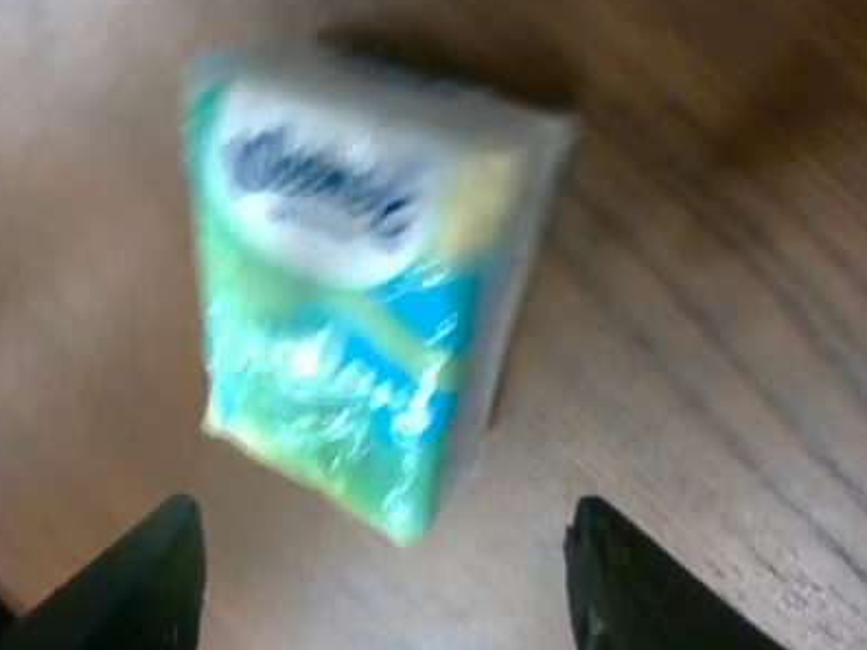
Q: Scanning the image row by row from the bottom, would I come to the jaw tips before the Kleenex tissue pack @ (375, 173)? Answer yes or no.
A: Yes
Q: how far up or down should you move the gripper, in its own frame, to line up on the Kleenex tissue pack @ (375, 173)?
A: 45 mm up
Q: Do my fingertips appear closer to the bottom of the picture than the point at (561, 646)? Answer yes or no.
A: No
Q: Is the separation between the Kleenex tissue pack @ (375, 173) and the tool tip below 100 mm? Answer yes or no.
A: Yes
